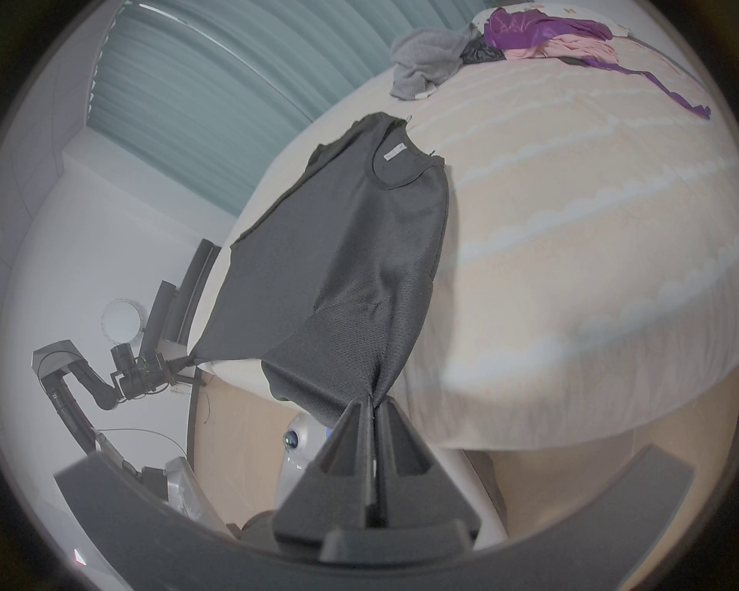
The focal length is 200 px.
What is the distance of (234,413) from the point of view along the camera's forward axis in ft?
3.537

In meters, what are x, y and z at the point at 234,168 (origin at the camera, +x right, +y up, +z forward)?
(-1.374, 1.300, 1.585)

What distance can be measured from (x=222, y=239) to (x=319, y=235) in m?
2.610

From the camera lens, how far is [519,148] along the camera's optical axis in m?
0.126

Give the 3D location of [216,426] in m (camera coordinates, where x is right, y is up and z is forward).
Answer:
(-1.249, -1.075, 1.197)

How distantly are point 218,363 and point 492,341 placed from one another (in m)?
0.461

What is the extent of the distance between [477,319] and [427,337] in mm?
32

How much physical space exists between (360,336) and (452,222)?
0.110m

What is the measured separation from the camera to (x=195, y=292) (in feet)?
5.629

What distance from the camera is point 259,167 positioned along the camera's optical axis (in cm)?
160.7

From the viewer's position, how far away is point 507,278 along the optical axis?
106 millimetres

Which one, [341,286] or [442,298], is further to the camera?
[341,286]

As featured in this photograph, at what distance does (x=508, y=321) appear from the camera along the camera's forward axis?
0.321 ft

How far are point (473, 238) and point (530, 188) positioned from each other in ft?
0.207

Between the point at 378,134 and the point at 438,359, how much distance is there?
0.339 meters

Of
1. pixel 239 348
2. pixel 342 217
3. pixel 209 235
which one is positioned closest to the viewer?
pixel 342 217

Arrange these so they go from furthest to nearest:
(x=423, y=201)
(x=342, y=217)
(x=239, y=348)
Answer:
(x=239, y=348) > (x=342, y=217) > (x=423, y=201)

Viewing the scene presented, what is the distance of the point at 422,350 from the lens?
4.76 inches

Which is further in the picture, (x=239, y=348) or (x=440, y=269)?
(x=239, y=348)

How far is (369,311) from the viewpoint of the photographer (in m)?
0.139

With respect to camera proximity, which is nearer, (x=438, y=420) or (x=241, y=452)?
(x=438, y=420)

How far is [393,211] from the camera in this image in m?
0.174

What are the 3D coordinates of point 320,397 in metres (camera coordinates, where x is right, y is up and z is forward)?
(-0.033, -0.070, 0.126)
